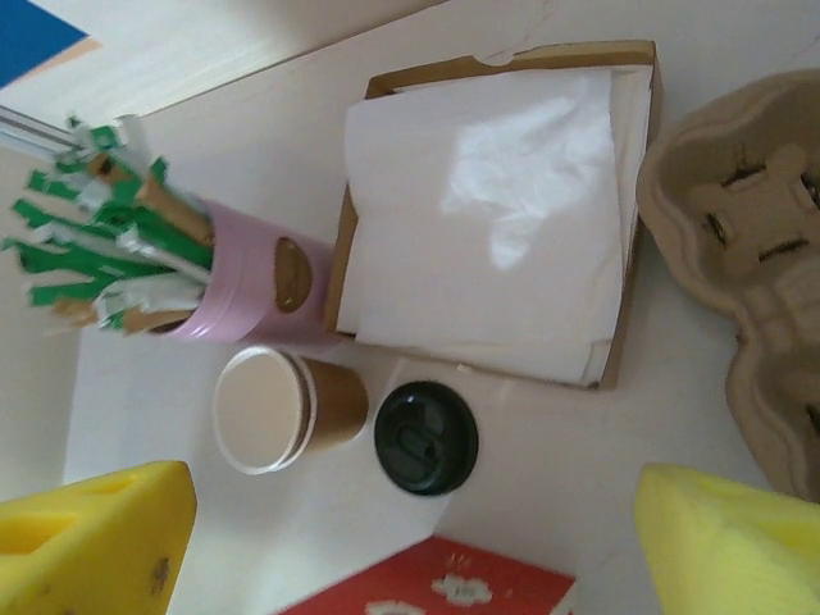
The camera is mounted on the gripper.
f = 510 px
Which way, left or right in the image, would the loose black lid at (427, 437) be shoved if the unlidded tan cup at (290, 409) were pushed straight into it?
right
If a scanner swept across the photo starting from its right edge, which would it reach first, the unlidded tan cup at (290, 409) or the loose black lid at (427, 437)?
the loose black lid
